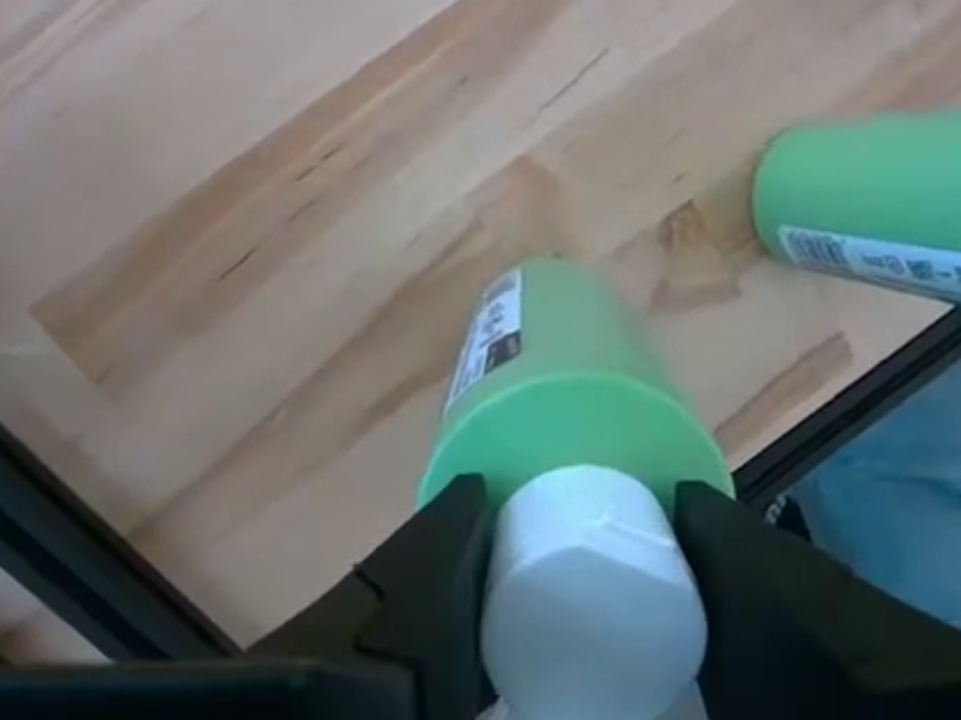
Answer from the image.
<question>Compute the distance between the fingertips and the green paint bottle located at 563,397.</question>
<answer>Roughly 0.7in.</answer>
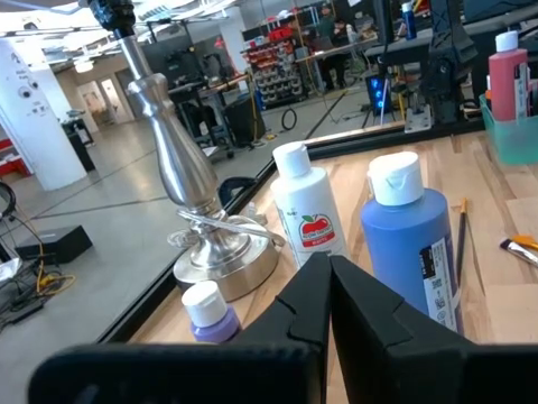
<question>Compute the distance between the fingertips and the blue bottle located at 410,253.</question>
<answer>Roughly 4.5in.</answer>
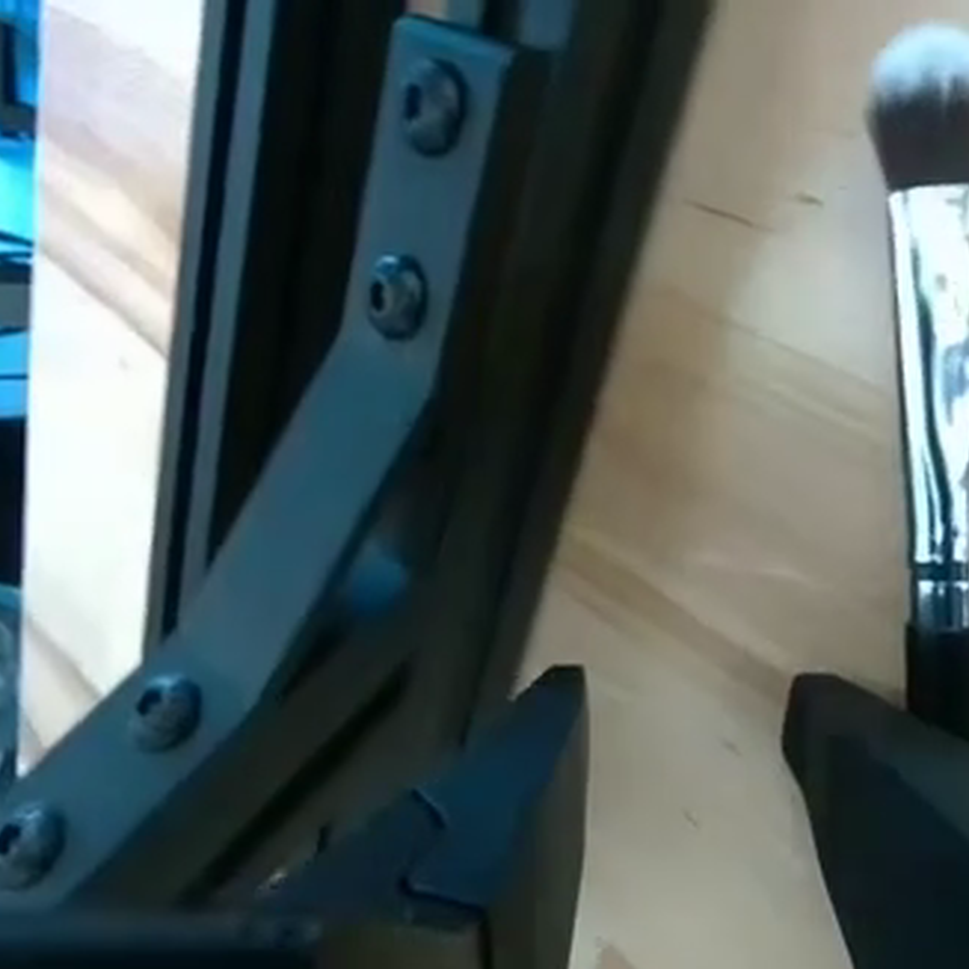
<question>Compute the distance between the fingertips and the paintbrush located at 943,354.</question>
<answer>Roughly 1.8in.</answer>
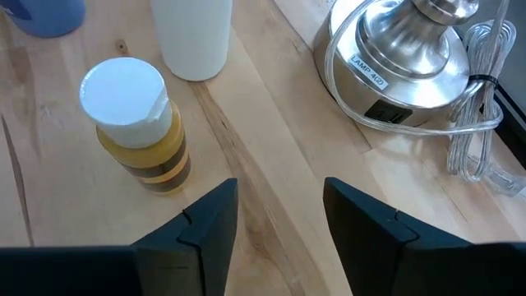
<question>Compute the distance between the fingertips and the white cap located at 136,123.</question>
<answer>Roughly 2.4in.</answer>
